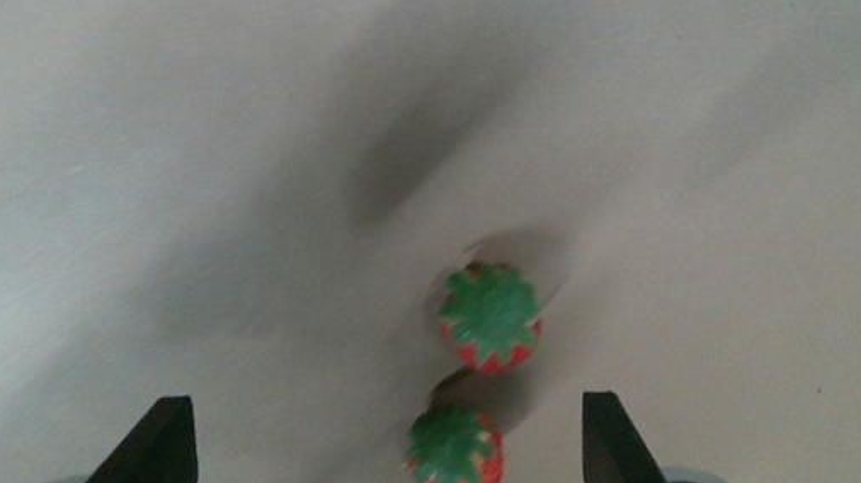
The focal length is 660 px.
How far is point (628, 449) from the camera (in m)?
0.120
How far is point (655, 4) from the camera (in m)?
0.186
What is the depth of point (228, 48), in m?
0.181
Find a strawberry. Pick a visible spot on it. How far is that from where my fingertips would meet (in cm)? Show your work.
Where the fingertips would meet: pixel (389, 403), depth ≈ 16.4 cm
Strawberry: pixel (456, 458), depth ≈ 20.5 cm
Forward = object depth - fingertip depth = 20.5 - 16.4 = 4.1 cm
Right of the fingertips ≈ 1.8 cm
Down from the fingertips ≈ 3.2 cm
Distance = sqrt(forward^2 + right^2 + down^2) = sqrt(4.1^2 + 1.8^2 + 3.2^2) = 5.5 cm
